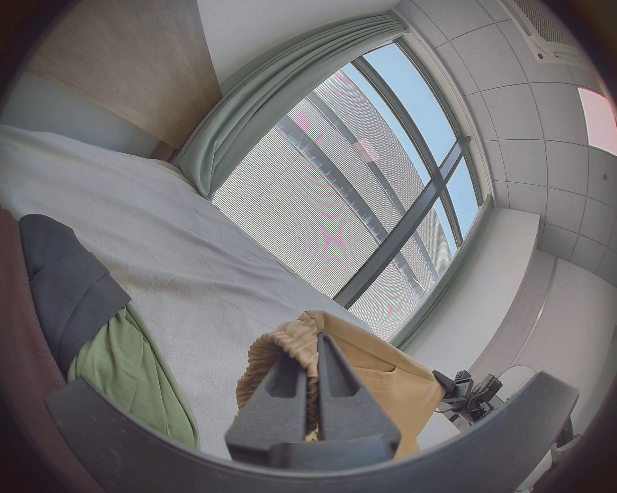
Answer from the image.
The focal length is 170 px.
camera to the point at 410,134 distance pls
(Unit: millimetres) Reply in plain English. The distance between the lens and the point at 410,134 is 1230 millimetres.
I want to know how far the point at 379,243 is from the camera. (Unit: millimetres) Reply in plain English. The distance between the lens and the point at 379,243 is 1452 millimetres.
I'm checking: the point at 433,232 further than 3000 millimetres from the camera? no
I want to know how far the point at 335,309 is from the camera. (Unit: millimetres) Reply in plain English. The z-distance from the camera to the point at 335,309 is 1017 millimetres.
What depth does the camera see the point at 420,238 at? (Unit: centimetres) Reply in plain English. From the lens, the point at 420,238 is about 150.1 centimetres away.
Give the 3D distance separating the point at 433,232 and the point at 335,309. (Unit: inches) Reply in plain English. Going straight from the point at 433,232 to the point at 335,309 covers 56.8 inches.
